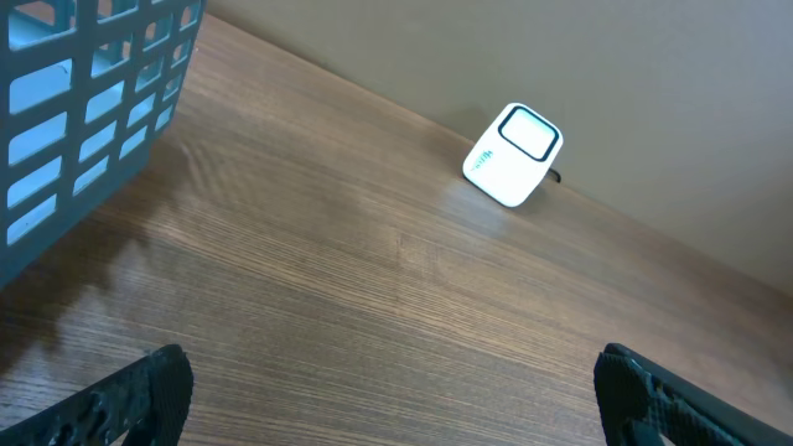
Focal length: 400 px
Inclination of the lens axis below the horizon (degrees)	35
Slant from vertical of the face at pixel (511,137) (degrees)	72
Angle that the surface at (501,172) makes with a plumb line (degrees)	6
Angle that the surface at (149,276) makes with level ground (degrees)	0
